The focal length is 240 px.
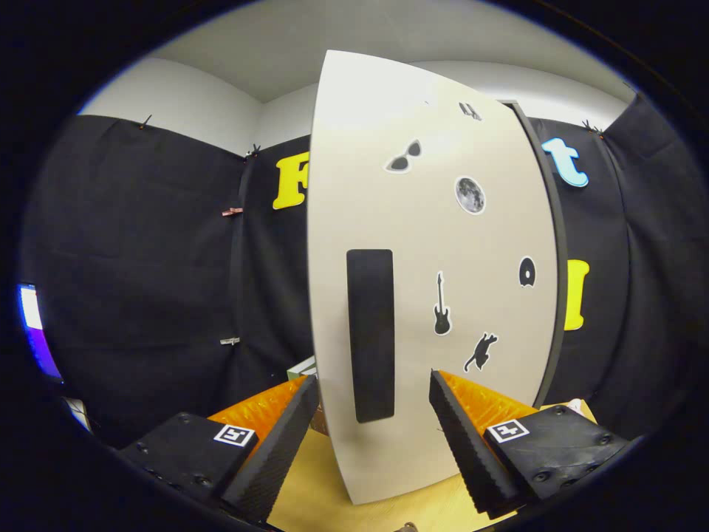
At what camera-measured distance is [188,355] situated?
714 millimetres

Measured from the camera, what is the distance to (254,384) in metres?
0.921

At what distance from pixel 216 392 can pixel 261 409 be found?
3.318 feet

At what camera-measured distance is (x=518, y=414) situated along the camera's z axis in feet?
0.226

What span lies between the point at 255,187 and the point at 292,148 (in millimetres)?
262

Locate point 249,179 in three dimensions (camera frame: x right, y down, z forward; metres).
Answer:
(-0.519, -0.483, 1.039)

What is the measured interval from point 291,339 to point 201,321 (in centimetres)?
38.4

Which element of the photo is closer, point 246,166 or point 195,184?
point 195,184

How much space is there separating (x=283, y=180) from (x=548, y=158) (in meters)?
1.056

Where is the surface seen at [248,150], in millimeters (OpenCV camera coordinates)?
(-602, -741, 1117)

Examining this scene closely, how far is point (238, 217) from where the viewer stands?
1.019 meters

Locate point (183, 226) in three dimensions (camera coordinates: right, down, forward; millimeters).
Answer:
(-695, -190, 792)

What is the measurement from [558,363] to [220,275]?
1397 millimetres

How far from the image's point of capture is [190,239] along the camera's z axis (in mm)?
821

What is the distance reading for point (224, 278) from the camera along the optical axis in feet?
3.105

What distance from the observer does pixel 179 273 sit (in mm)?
757

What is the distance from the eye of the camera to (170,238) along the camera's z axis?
735 millimetres

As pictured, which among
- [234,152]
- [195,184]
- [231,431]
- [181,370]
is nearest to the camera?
[231,431]

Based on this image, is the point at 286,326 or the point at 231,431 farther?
the point at 286,326

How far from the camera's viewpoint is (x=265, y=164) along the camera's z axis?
1.013 m

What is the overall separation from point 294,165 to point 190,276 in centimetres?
67.7

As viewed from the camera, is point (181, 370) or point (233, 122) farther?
point (233, 122)

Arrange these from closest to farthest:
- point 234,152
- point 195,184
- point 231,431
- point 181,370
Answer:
1. point 231,431
2. point 181,370
3. point 195,184
4. point 234,152
